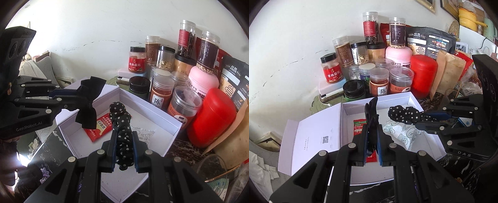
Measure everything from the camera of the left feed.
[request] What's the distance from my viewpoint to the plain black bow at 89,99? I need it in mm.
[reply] 152 mm
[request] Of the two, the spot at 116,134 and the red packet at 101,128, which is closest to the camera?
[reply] the spot at 116,134
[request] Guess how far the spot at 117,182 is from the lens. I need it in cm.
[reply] 16.2 cm
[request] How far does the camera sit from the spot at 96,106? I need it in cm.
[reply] 27.6 cm
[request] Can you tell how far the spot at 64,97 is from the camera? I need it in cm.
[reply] 11.2 cm
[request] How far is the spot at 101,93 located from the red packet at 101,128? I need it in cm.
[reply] 11.1 cm
